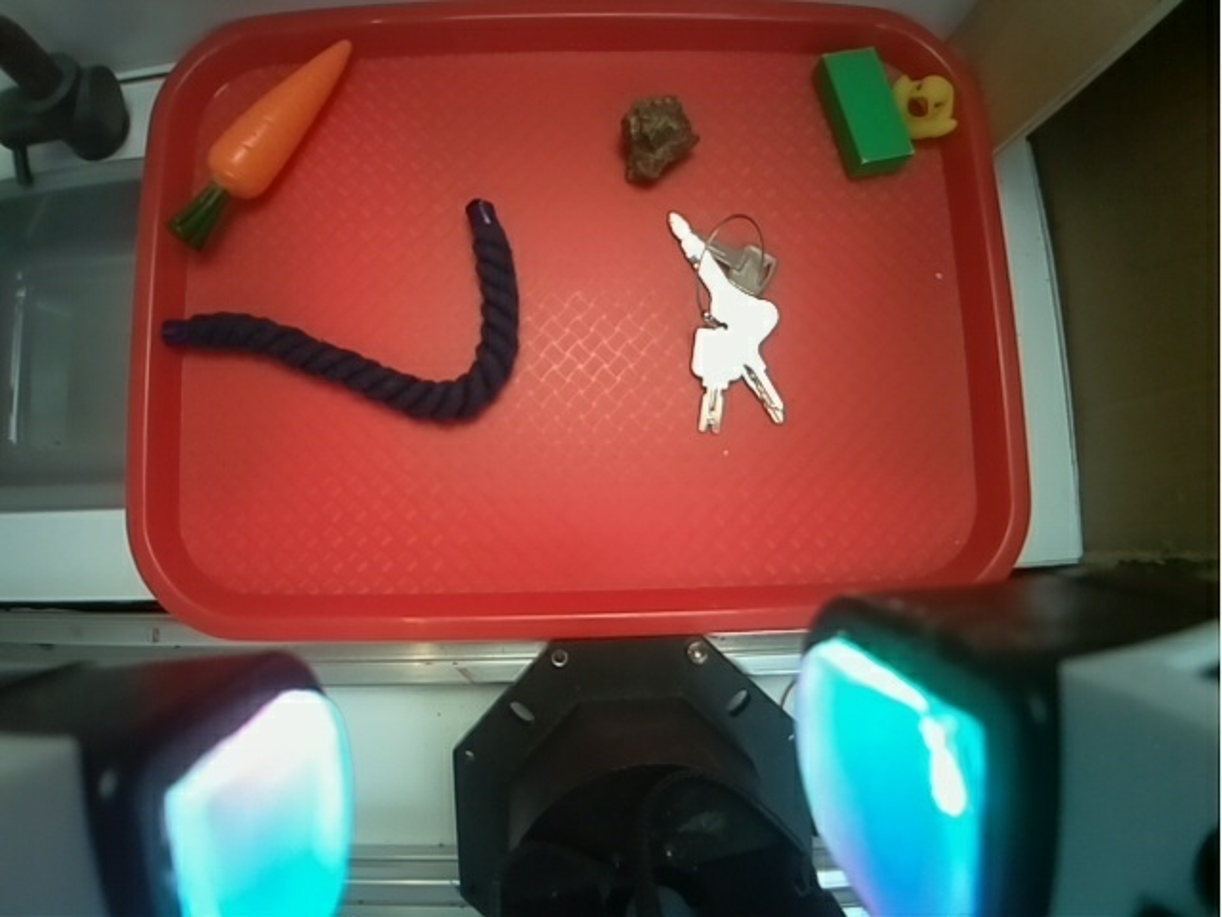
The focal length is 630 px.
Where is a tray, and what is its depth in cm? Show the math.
Pixel: (575, 595)
Endpoints: (134, 323), (1010, 313)
Apparent span = sqrt((1010 - 134)**2 + (323 - 313)**2) = 876 px
True span ~ 41.9 cm
Distance = focal length * true span / apparent span = 630 * 41.9 / 876 = 30.1 cm
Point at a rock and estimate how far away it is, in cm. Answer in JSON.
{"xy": [659, 140], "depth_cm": 29.3}
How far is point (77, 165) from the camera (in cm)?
30.0
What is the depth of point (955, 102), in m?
0.31
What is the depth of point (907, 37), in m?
0.31
